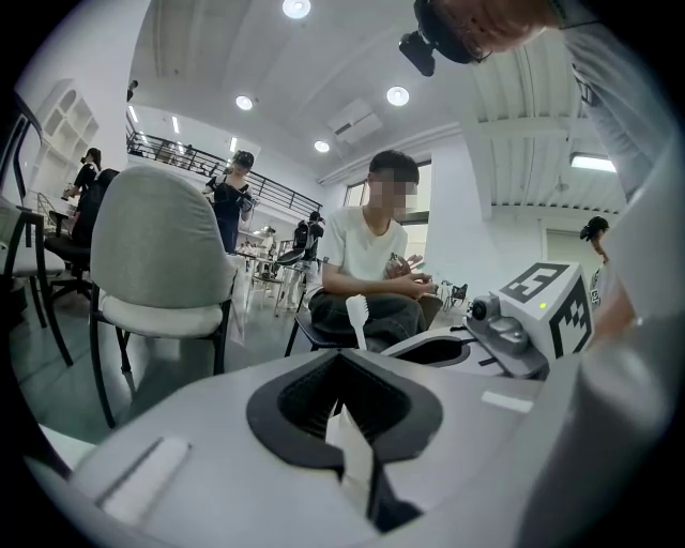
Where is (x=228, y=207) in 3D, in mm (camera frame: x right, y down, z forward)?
(-905, -524, 1099)

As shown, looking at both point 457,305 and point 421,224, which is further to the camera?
point 421,224

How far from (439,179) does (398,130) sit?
2.051m

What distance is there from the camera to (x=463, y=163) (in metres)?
2.663

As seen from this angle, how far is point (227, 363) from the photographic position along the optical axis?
881 mm

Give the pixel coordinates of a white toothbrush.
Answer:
(355,317)

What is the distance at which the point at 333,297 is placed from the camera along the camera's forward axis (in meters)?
0.599

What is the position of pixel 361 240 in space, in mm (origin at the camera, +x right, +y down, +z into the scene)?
(82, -128, 640)

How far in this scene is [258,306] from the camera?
7.621 ft

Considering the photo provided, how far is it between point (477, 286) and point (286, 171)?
22.299 feet

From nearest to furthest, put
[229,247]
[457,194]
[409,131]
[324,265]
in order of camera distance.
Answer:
[324,265], [229,247], [457,194], [409,131]

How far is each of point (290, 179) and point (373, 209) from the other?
20.591 feet

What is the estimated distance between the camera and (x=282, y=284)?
2.456 m

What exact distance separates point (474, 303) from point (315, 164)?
7221mm

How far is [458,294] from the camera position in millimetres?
2122

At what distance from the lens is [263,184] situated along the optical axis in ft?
16.121

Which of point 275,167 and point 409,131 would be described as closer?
point 409,131

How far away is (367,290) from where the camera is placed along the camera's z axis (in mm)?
542
